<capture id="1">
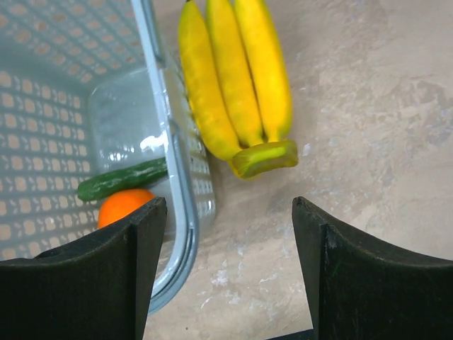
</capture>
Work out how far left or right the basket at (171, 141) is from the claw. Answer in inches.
1.6 inches to the left
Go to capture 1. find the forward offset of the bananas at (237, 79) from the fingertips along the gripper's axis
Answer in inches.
6.9 inches
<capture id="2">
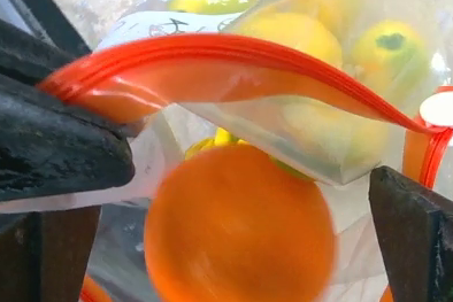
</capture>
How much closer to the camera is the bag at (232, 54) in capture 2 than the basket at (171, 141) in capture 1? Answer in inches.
4.7 inches
